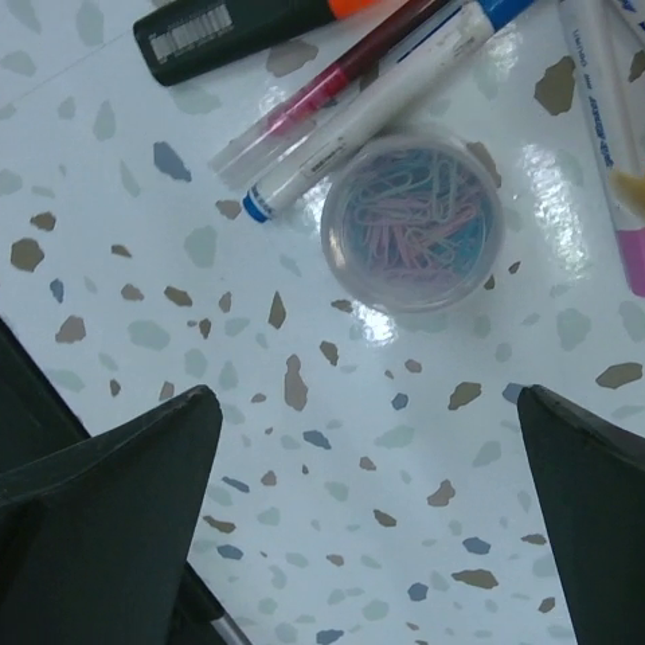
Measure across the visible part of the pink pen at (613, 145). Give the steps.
True size ≈ 1.5 cm
Opposite edges: (596, 150), (635, 141)
Apparent size = sqrt((635 - 596)^2 + (150 - 141)^2) = 40 px
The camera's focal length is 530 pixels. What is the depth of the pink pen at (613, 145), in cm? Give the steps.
Distance = focal length * true size / apparent size = 530 * 1.5 / 40 = 19.9 cm
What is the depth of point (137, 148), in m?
0.220
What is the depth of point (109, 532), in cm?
8.6
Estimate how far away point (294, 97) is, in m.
0.201
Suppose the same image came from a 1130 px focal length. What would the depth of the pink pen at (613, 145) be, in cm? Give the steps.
Distance = focal length * true size / apparent size = 1130 * 1.5 / 40 = 42.4 cm
